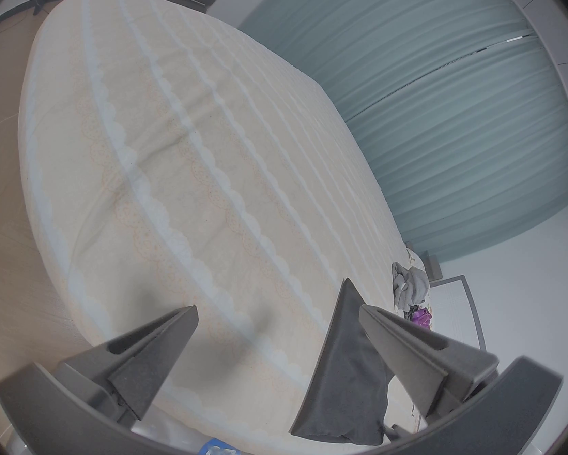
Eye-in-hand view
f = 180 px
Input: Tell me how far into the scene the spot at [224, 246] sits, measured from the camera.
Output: 15.0cm
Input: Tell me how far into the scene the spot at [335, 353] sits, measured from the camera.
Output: 19.7cm
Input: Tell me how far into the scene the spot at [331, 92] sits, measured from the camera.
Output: 127.7cm
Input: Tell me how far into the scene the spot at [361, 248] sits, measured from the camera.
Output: 40.7cm
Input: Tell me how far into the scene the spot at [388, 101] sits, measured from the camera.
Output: 111.2cm
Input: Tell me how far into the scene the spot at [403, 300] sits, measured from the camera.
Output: 50.2cm
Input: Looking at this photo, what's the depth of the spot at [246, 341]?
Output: 13.2cm
